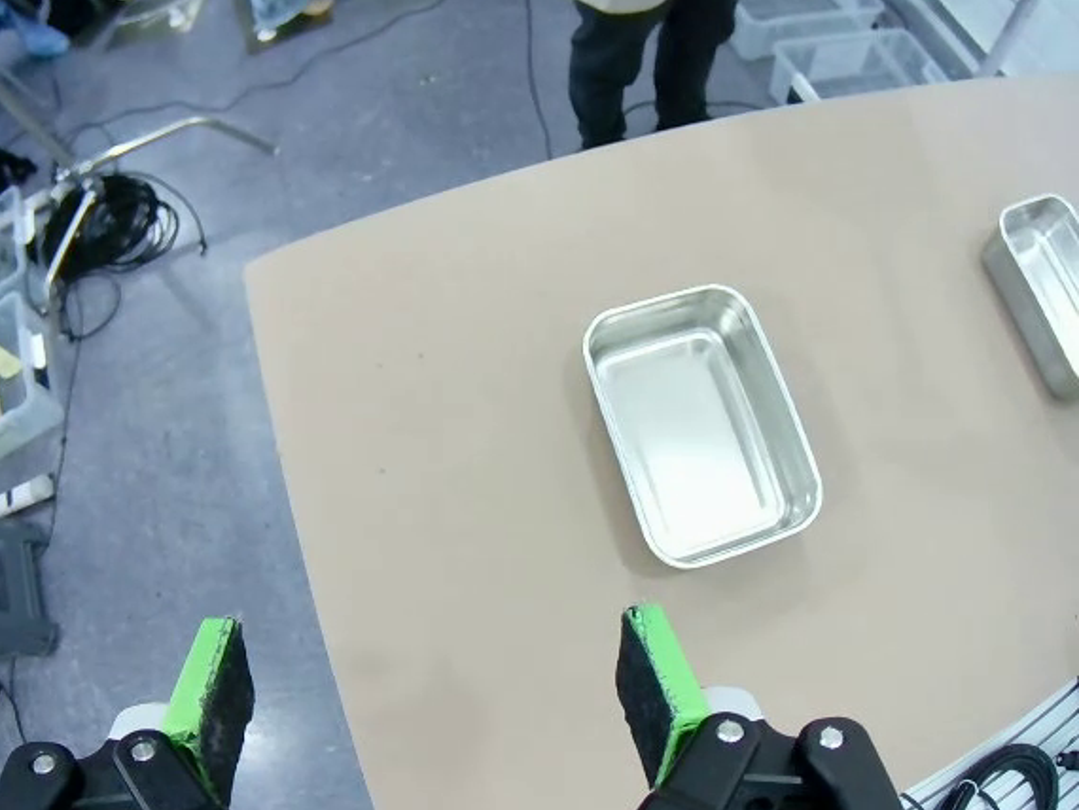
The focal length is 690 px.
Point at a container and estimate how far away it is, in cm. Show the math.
Location: (720, 470)
Endpoints: (661, 297), (745, 548)
Size in pixels = √((745 − 661)² + (548 − 297)²) = 265 px
Real size ≈ 19.1 cm
Depth = focal length × real size ÷ size in pixels = 690 × 19.1 ÷ 265 = 49.7 cm
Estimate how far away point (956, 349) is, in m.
0.487
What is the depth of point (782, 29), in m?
1.519
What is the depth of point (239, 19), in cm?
181.3
